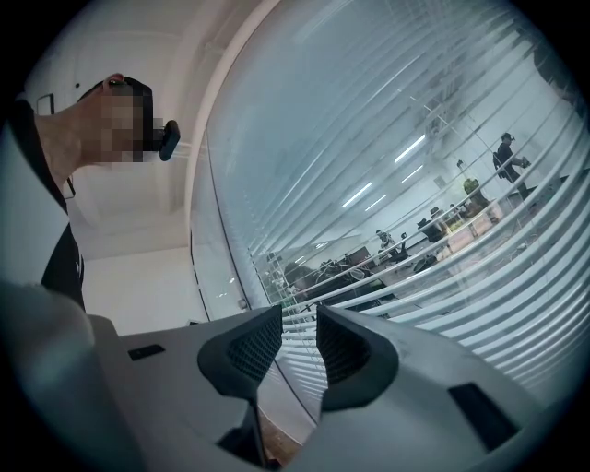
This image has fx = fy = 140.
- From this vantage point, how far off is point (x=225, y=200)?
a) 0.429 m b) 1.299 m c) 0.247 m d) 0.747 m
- a
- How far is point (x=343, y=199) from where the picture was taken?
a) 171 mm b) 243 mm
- a
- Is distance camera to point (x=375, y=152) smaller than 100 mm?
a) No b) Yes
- a
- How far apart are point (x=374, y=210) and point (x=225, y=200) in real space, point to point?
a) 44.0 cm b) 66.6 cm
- a
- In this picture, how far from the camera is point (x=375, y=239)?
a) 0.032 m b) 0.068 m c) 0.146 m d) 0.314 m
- c
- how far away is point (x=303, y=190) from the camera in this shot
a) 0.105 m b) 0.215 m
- b
